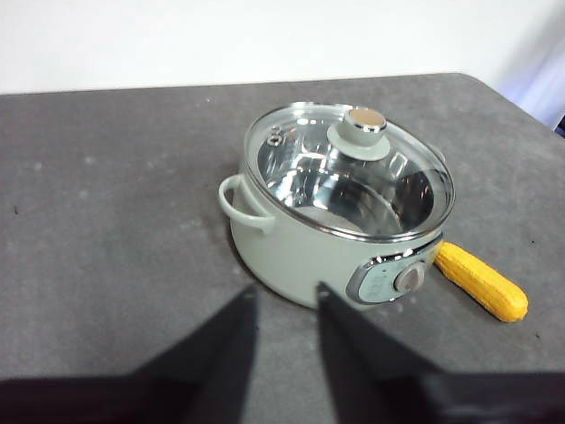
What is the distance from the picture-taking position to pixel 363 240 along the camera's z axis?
1.233 feet

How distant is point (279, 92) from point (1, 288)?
597 mm

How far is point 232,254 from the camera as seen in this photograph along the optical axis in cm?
51.2

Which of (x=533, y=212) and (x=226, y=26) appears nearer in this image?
(x=533, y=212)

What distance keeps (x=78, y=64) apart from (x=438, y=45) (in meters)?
0.819

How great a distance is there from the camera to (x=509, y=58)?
1.191 m

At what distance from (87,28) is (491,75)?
1.081 metres

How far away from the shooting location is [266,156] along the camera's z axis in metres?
0.481

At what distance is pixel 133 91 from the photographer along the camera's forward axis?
745 mm

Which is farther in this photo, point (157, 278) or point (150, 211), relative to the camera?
point (150, 211)

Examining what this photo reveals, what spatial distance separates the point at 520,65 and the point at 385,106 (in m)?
0.643

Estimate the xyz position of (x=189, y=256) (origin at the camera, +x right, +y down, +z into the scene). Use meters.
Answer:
(-0.112, 0.053, 0.498)

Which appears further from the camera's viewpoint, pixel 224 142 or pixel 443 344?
pixel 224 142

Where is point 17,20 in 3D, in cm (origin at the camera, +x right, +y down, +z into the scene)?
(-39.0, -28.2, 61.1)

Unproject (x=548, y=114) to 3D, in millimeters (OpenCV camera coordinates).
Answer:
(985, -363, 1525)

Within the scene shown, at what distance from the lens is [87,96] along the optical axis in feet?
2.310

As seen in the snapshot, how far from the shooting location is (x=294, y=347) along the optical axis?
436 mm

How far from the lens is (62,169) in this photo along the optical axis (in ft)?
1.865

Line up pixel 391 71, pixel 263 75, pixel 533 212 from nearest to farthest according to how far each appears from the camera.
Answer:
pixel 533 212 < pixel 263 75 < pixel 391 71

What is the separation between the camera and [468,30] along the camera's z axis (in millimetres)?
1037

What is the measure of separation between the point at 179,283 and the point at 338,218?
0.237 meters

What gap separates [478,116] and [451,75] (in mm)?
209

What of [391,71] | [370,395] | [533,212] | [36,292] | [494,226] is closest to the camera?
[370,395]
